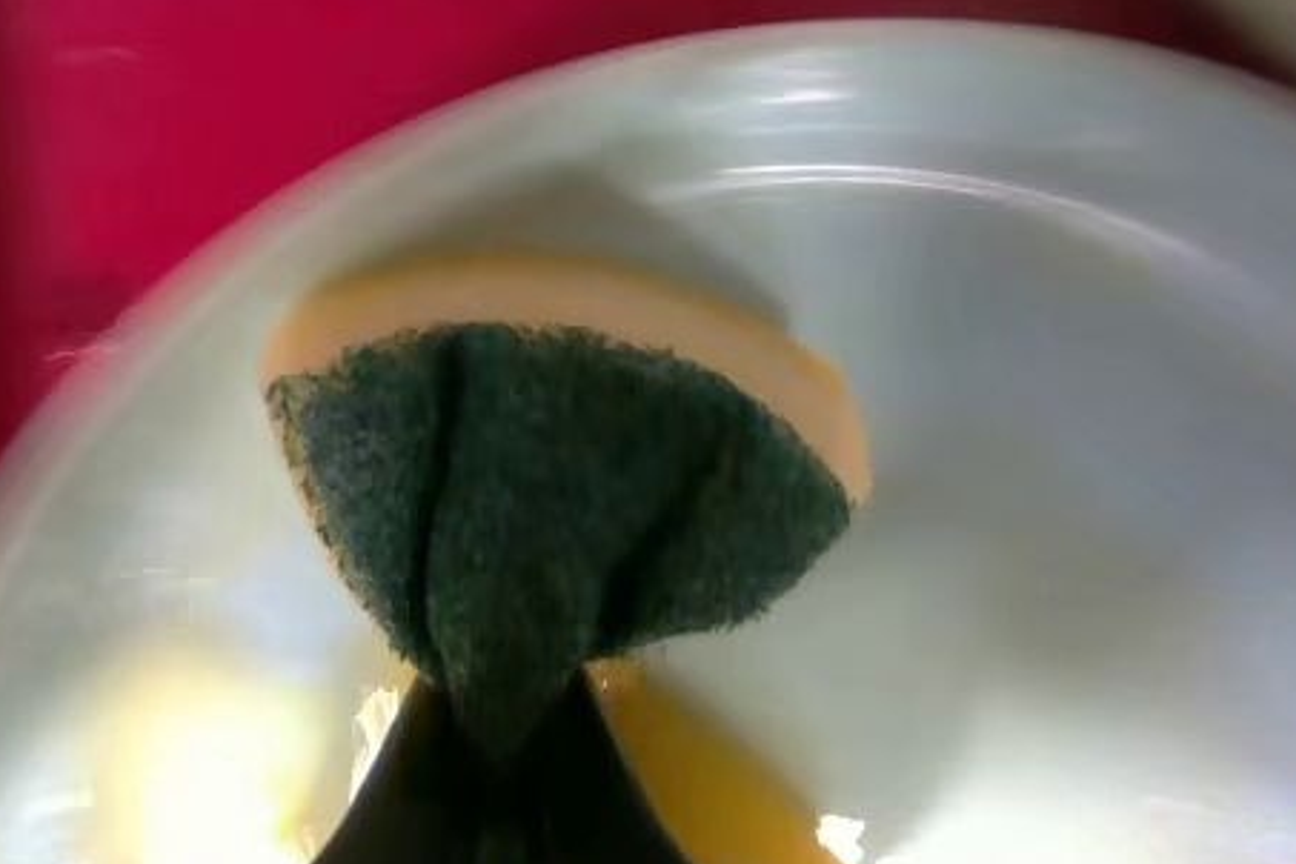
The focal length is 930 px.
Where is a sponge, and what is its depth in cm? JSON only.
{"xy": [576, 447], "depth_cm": 9.3}
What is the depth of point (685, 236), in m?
0.097
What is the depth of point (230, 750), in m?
0.102
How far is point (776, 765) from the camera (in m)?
0.107
